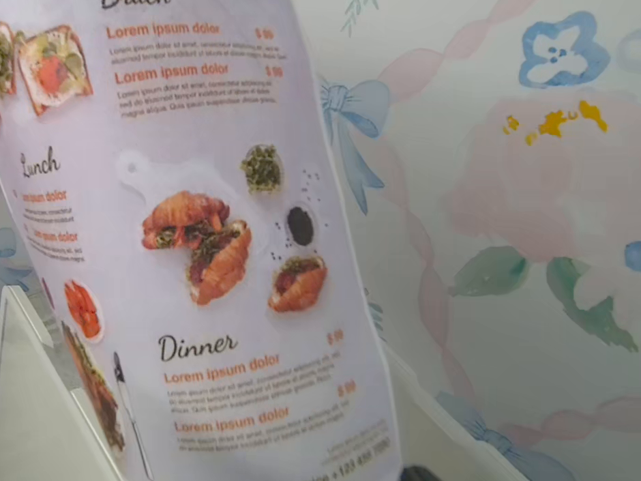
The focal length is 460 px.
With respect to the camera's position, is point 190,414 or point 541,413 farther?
point 541,413

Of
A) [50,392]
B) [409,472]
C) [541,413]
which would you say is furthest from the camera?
[541,413]

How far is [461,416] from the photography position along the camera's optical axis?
63.8cm

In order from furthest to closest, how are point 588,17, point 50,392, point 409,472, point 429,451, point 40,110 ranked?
point 588,17 > point 429,451 > point 50,392 > point 40,110 > point 409,472

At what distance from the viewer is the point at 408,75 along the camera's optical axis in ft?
1.783

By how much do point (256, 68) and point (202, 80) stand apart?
2.1 centimetres

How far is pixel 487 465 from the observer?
0.329m

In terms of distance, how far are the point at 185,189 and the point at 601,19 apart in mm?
413

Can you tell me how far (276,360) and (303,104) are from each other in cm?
8.6

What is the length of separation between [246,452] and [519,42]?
43.7cm

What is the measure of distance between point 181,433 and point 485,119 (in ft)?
1.464

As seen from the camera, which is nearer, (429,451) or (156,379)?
(156,379)

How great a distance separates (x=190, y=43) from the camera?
0.143 m

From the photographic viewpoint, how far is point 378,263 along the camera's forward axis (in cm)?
64.6

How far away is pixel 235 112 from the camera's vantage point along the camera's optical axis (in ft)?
0.493

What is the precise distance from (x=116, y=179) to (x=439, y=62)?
45.0 centimetres

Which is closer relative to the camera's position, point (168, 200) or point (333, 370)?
point (168, 200)

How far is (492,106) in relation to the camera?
50.3 centimetres

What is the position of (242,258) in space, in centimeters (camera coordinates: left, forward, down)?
(2.6, 15.0, 0.6)

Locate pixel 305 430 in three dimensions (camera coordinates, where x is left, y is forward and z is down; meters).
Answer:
(0.007, 0.159, 0.059)

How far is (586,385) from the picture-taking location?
53.3 cm

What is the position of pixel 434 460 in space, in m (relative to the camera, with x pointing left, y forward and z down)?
(-0.072, 0.355, 0.141)

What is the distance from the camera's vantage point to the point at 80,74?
0.425ft
